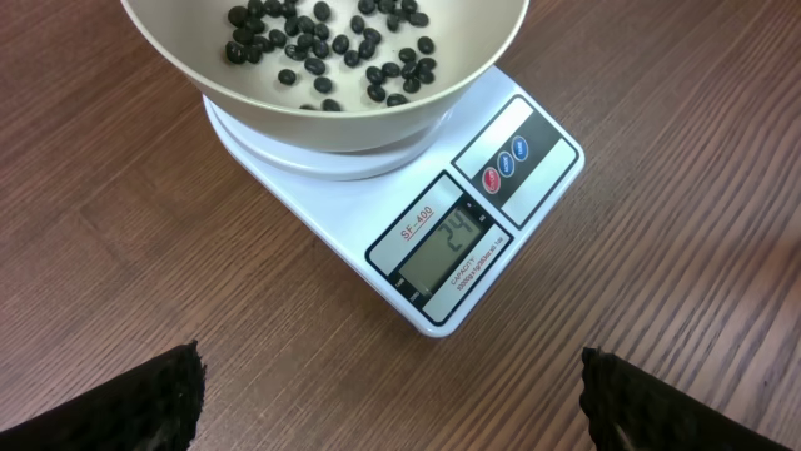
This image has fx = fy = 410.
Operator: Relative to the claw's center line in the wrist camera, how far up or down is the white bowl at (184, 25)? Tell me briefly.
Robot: Estimate: 7.4 centimeters up.
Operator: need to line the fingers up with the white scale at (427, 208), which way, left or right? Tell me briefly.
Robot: Right.
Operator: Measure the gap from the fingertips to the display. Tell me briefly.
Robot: My estimate: 13.1 centimeters.
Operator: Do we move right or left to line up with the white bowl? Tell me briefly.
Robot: Left, as far as I can tell.
